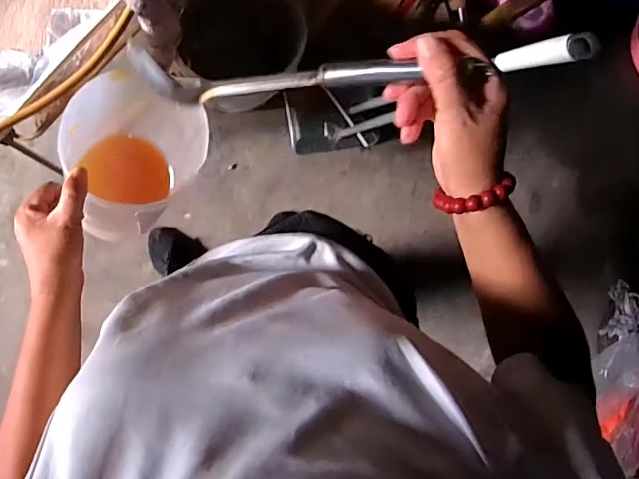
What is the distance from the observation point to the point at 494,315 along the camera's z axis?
399 millimetres

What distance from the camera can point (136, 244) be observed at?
1.29 m

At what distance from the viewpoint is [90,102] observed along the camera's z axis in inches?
18.08

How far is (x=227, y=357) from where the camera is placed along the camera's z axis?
26.7 centimetres

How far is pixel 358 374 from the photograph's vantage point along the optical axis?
0.847ft

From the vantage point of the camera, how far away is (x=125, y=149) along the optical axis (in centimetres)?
63.2

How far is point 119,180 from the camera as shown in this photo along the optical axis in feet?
2.12

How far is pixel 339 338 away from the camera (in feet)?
0.91
